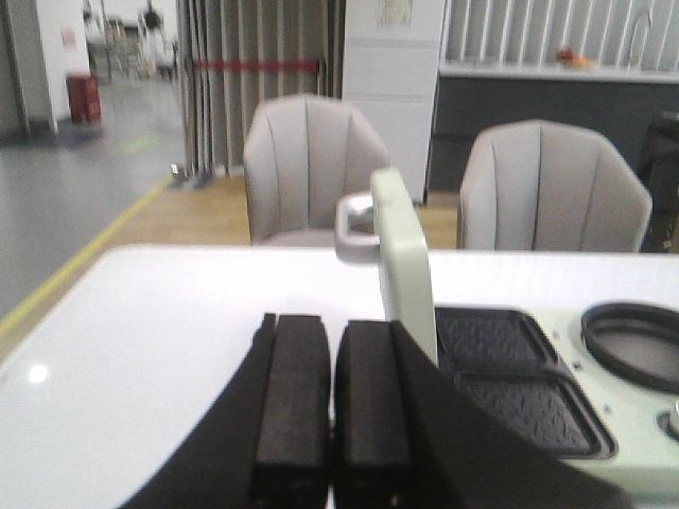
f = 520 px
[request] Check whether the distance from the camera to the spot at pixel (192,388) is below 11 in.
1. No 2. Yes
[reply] 1.
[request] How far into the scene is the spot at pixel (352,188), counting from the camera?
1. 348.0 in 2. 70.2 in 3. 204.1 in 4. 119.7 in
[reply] 2.
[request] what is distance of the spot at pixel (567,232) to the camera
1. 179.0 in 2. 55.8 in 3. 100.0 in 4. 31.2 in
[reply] 2.
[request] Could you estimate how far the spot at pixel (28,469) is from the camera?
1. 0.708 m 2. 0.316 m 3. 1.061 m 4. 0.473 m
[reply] 4.
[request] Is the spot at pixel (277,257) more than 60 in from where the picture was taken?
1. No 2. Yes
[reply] 1.
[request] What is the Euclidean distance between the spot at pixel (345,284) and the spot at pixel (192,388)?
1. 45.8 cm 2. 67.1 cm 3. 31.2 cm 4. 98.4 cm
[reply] 3.
